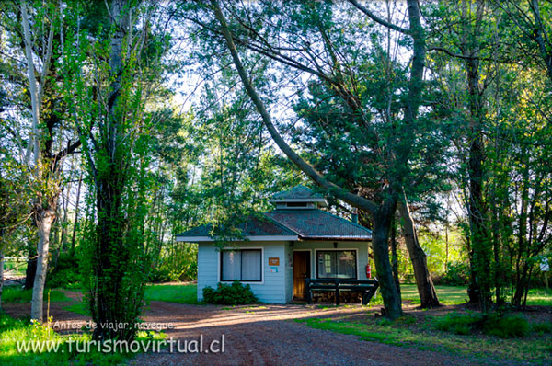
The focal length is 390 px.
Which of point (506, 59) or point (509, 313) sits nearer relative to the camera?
point (509, 313)

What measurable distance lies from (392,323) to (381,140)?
460 cm

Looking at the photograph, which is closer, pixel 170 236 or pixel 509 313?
pixel 509 313

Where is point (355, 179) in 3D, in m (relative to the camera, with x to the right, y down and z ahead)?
(2.10, -0.08, 10.20)

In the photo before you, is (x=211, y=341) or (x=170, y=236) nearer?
(x=211, y=341)

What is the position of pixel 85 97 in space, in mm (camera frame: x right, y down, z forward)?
(-3298, -1470, 6691)

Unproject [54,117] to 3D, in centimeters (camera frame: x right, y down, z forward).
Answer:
(-769, -229, 1347)

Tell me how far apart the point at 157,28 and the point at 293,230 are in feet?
29.1

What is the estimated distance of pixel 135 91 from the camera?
7309 mm

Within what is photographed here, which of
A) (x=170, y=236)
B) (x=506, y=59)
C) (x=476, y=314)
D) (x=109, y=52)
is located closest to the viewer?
(x=109, y=52)

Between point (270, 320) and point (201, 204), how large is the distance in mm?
3943

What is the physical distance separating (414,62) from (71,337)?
9.60 meters

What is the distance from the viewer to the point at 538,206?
8.15 metres

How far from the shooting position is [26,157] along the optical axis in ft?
29.8

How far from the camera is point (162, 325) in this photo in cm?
955

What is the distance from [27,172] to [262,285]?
30.7 ft

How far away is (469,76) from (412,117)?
4.84 m

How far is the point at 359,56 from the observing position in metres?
10.4

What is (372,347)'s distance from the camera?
688 centimetres

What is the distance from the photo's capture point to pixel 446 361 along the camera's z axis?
19.3 ft

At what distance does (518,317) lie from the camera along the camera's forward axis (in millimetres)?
8000

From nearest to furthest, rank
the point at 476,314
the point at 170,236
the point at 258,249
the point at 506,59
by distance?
the point at 476,314
the point at 506,59
the point at 258,249
the point at 170,236

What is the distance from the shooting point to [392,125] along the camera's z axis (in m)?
8.23
